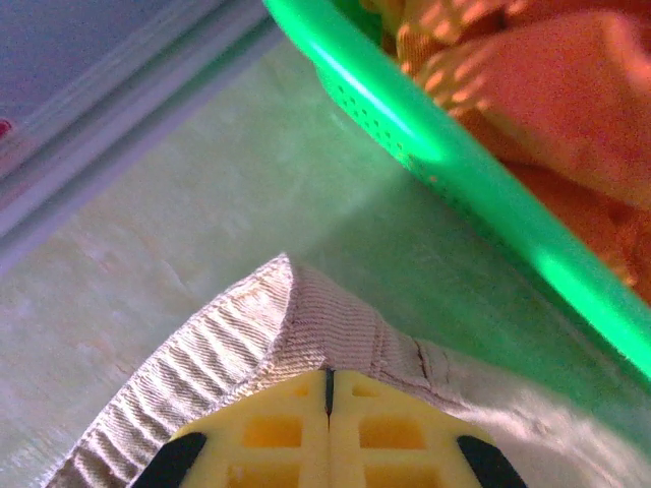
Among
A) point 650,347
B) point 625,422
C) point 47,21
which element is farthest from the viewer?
point 625,422

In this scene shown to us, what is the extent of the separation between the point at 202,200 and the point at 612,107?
17.0 cm

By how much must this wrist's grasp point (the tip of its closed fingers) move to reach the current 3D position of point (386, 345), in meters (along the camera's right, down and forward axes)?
(0.024, 0.013, 0.073)

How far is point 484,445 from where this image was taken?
0.06 meters

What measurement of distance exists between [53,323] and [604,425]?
290 millimetres

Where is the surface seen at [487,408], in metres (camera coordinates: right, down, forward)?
(0.079, 0.081, 0.194)

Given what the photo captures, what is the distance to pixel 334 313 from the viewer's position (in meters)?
0.15

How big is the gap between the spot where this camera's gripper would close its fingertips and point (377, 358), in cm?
7.2

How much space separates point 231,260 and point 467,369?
0.426 ft

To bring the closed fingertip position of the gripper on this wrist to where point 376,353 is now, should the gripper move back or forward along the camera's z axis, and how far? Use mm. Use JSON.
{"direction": "forward", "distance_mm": 67}

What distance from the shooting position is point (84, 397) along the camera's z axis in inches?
7.11

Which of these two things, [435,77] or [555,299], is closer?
[435,77]

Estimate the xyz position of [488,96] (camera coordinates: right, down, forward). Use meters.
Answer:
(0.058, -0.052, 0.140)

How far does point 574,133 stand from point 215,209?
0.15m

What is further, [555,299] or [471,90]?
[555,299]

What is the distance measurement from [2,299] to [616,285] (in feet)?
0.79

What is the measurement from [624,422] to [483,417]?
0.10m

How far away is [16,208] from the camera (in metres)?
0.19

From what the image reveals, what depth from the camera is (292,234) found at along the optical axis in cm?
20.2

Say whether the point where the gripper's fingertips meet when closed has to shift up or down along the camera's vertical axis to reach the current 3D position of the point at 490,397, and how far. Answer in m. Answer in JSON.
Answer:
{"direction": "down", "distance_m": 0.046}

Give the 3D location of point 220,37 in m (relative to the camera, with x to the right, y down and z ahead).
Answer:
(-0.059, -0.115, 0.221)

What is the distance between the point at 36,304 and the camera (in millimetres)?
181

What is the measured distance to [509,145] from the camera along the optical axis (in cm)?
14.8

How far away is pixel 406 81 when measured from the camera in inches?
4.50

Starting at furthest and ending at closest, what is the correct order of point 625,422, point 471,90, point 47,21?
point 625,422 → point 47,21 → point 471,90

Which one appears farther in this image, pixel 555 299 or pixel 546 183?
pixel 555 299

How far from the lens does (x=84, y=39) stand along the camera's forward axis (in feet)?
0.69
